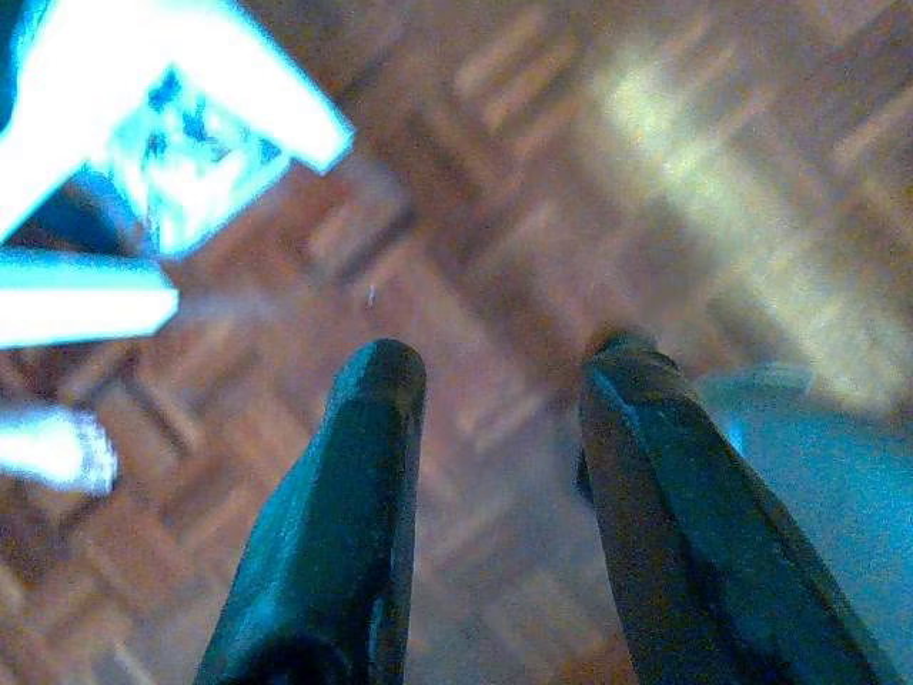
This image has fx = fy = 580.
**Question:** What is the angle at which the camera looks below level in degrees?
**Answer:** 81

